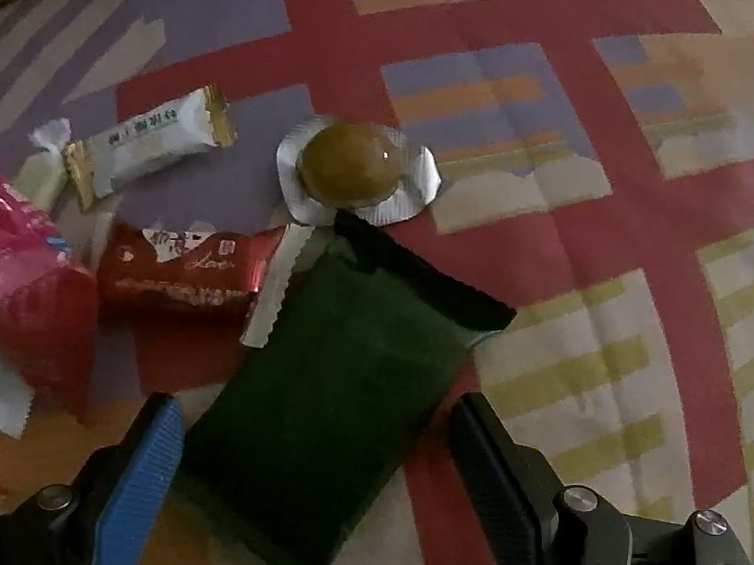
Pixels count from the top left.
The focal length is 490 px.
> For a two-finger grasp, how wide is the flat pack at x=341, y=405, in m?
About 0.045 metres.
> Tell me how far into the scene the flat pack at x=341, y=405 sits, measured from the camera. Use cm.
About 11.6 centimetres.
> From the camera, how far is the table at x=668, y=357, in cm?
About 11.8 centimetres.
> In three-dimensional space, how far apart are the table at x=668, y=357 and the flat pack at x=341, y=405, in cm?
About 10.0 centimetres.
